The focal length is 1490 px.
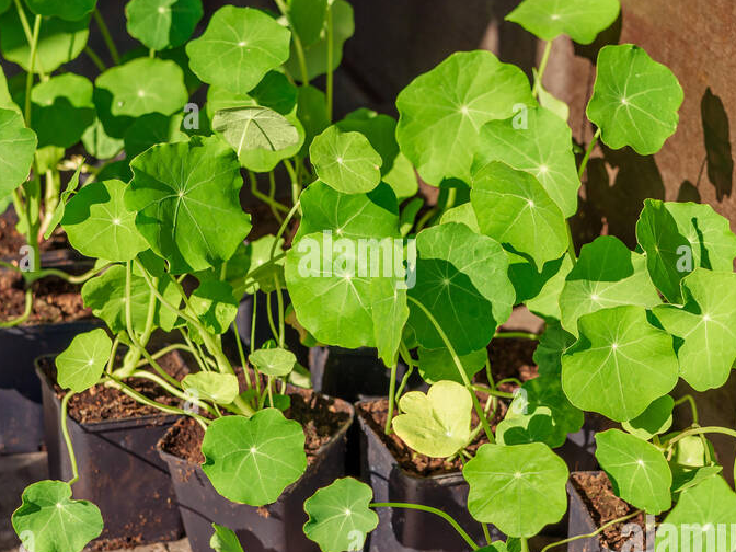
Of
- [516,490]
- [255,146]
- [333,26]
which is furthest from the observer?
[333,26]

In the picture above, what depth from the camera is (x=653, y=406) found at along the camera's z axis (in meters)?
2.21

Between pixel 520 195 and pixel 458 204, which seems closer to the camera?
pixel 520 195

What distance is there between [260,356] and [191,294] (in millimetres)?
283

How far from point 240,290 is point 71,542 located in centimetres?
52

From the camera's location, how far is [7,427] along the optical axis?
288 centimetres

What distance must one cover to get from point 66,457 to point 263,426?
0.60m

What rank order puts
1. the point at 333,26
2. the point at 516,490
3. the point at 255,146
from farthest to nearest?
the point at 333,26
the point at 255,146
the point at 516,490

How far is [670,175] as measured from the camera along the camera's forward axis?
2604mm

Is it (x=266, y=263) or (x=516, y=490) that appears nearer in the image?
(x=516, y=490)

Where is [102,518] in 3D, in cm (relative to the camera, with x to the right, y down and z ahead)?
(-44, 40, 244)

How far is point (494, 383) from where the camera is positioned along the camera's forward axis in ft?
8.55

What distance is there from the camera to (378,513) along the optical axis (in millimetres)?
2550

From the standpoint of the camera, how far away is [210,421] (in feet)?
8.10

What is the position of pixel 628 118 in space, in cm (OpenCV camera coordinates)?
(41, -25, 238)

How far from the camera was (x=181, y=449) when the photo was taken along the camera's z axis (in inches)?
99.1

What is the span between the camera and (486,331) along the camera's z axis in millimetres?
2150

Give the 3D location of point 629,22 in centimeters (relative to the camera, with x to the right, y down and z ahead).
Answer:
(46, -45, 266)

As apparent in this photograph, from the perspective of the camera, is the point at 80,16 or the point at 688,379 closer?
the point at 688,379

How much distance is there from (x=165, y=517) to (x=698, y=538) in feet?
3.52

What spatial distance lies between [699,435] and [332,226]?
2.22 feet

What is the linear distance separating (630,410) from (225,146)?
0.75 m

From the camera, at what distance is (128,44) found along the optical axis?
15.6 feet
